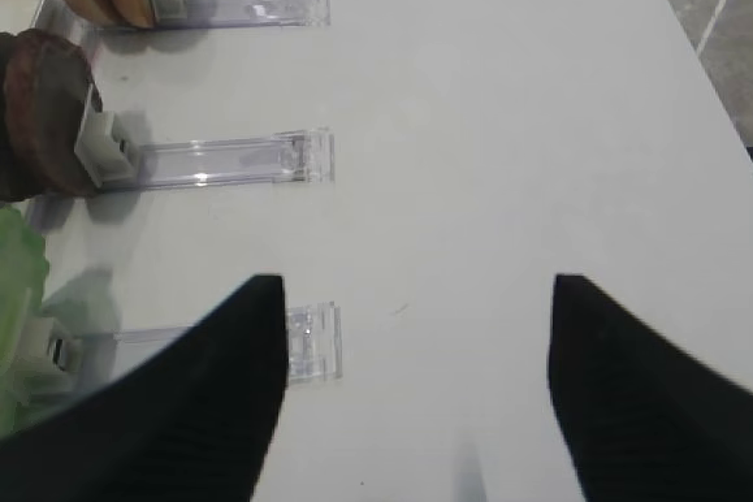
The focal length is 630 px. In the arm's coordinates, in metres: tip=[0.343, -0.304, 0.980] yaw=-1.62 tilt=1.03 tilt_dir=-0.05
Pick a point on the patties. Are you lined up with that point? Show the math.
Patties: at (46, 126)
Spot straight below the gripper: below the image
Offset right in the image ≈ -0.188 m
Offset up in the image ≈ 0.167 m
Image right, in the arm's axes = (cos(yaw), sin(yaw)) = (cos(-1.62), sin(-1.62)) = (-0.049, -0.999)
Image up, in the arm's axes = (-sin(yaw), cos(yaw)) = (0.999, -0.049)
Move = offset right * image right + offset up * image up = -0.188 * (-0.049, -0.999) + 0.167 * (0.999, -0.049) = (0.176, 0.180) m
Target = tip + move = (0.343, -0.304) + (0.176, 0.180) = (0.519, -0.124) m
Length of the move = sqrt(0.176^2 + 0.180^2) = 0.252 m
Lined up (within 0.02 m)? 0.252 >= 0.02, so no
